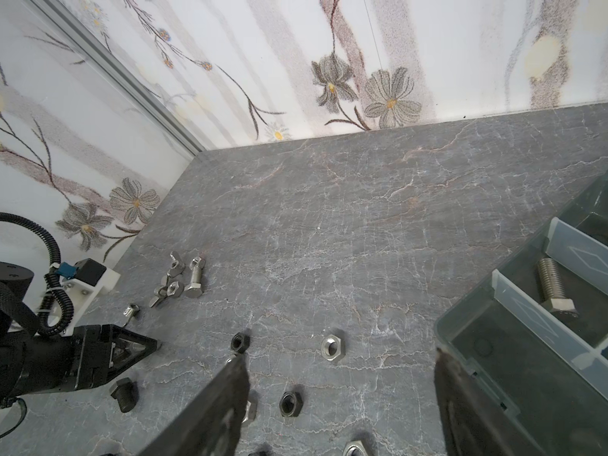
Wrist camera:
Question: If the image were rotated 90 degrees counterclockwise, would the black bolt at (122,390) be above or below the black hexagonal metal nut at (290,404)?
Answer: below

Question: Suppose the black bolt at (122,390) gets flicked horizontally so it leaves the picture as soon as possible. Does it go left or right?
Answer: left

